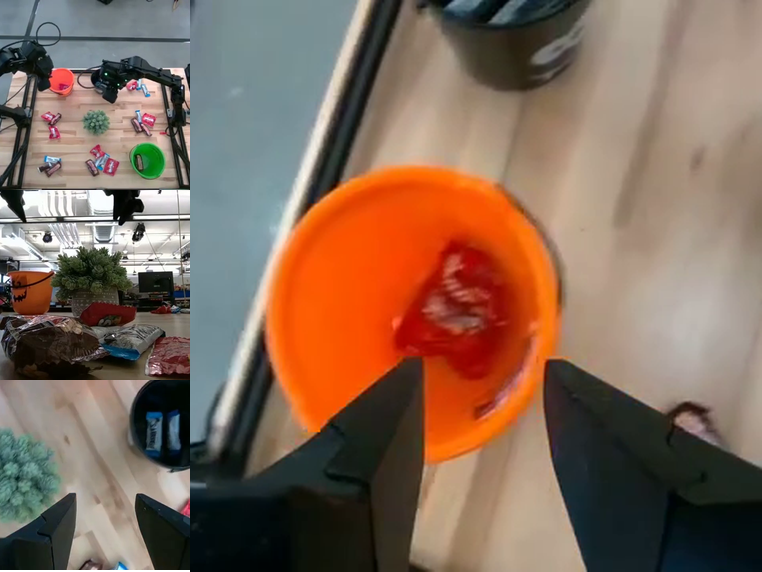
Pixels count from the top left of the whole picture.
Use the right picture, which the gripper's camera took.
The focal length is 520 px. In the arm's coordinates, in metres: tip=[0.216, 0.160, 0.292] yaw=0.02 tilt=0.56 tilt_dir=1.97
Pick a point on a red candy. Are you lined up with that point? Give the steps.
Red candy: at (456, 308)
Spot straight below the gripper: (542, 379)
Offset right in the image ≈ -0.060 m
Offset up in the image ≈ 0.051 m
Image right, in the arm's axes = (cos(yaw), sin(yaw)) = (cos(0.02), sin(0.02)) = (1.000, 0.020)
Image up, in the arm's axes = (-sin(yaw), cos(yaw)) = (-0.020, 1.000)
Move = offset right × image right + offset up × image up = -0.060 × (1.000, 0.020) + 0.051 × (-0.020, 1.000) = (-0.061, 0.050) m
New position = tip + move = (0.216, 0.160) + (-0.061, 0.050) = (0.155, 0.210) m
Length of the move = √((-0.061)² + 0.050²) = 0.079 m
Lined up (within 0.02 m)? 0.079 ≥ 0.02, so no
